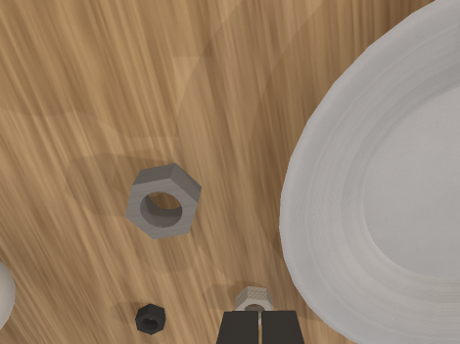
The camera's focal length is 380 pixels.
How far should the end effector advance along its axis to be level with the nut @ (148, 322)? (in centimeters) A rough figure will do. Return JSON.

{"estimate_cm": 7}

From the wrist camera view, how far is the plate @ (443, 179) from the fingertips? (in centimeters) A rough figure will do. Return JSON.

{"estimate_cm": 10}

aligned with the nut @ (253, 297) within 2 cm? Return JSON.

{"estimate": false}

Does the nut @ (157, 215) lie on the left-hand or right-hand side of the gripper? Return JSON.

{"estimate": "left"}

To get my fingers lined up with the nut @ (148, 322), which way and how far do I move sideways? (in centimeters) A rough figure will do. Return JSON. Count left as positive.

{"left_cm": 6}

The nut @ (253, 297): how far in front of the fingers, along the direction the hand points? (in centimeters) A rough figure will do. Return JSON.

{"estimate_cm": 6}

